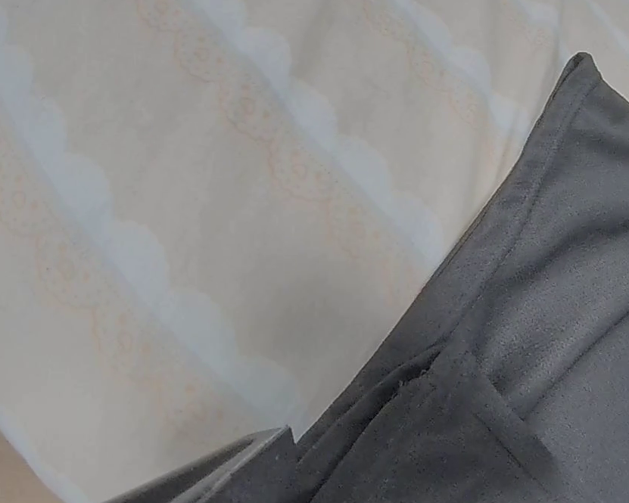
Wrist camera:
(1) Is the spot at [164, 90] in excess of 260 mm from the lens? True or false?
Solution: false
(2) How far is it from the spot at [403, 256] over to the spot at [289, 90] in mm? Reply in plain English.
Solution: 74 mm
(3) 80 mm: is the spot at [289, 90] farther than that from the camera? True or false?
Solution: true
